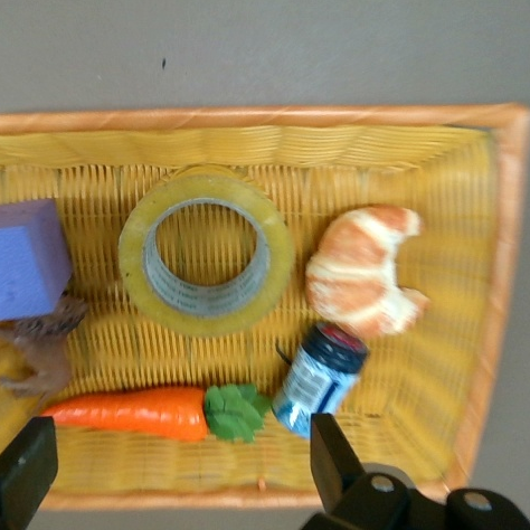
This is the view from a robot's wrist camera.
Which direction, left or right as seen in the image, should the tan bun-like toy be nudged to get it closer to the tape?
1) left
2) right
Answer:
1
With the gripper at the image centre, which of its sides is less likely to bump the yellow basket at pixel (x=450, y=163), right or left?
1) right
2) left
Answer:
2
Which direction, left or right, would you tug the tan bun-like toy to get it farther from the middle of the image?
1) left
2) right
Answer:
2
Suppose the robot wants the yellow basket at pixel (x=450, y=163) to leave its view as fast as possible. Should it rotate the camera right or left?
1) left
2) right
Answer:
1
